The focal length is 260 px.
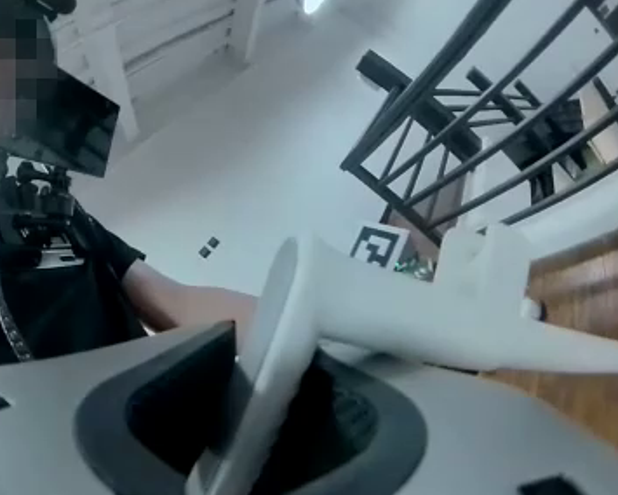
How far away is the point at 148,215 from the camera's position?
211.6 centimetres

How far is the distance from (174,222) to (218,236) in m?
0.433

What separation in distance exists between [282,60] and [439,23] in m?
3.308

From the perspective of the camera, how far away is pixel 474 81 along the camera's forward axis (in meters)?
2.545

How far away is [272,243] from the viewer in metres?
2.557

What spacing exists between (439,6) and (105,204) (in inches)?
240.42

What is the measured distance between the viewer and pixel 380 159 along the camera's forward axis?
3.165m

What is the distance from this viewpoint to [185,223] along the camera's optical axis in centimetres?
225.3

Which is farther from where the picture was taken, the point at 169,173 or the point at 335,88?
the point at 335,88

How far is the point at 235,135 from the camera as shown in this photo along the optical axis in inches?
103.27

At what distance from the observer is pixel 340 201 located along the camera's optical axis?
9.728 feet

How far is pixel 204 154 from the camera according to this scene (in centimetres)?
243.7

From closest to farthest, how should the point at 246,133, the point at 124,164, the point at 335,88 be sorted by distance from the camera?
1. the point at 124,164
2. the point at 246,133
3. the point at 335,88

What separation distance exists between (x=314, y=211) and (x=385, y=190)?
1.442 meters

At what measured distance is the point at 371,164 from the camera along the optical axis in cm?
309.6

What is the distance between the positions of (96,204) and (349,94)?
11.617 feet

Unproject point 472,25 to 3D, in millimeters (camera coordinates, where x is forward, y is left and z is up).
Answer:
(603, -557, 650)

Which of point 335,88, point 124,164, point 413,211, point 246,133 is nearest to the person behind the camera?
point 413,211

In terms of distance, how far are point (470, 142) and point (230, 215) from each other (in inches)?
86.06

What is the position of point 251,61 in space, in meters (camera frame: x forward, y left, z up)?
(2.929, 0.699, 2.497)

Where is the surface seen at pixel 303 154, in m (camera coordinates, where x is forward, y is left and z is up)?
(2.909, 0.039, 1.066)

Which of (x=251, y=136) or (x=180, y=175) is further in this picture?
(x=251, y=136)

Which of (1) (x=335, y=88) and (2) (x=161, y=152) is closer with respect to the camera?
(2) (x=161, y=152)
